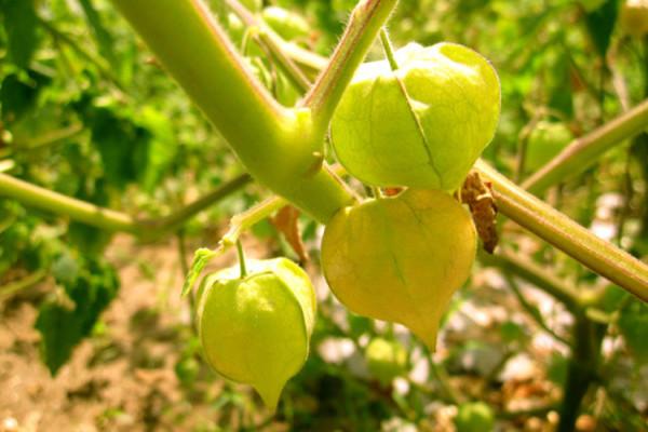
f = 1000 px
As the crow flies, the brown dried leaf tip near (x=481, y=208) to the plant stem near (x=570, y=231) is 20 mm.
The depth at the brown dried leaf tip near (x=481, y=208) is 211 mm.
Of the green leaf near (x=77, y=316) and the green unripe fruit in background near (x=419, y=117), the more remote from the camera is the green leaf.
As for the spot at (x=395, y=90) and the spot at (x=123, y=122), the farther away is the spot at (x=123, y=122).
The camera is separated from the plant stem near (x=570, y=231) by 200 mm.
Looking through the camera, the spot at (x=416, y=192) is about 206 mm away.
The z-distance from the camera to the spot at (x=484, y=84) is 203 mm.
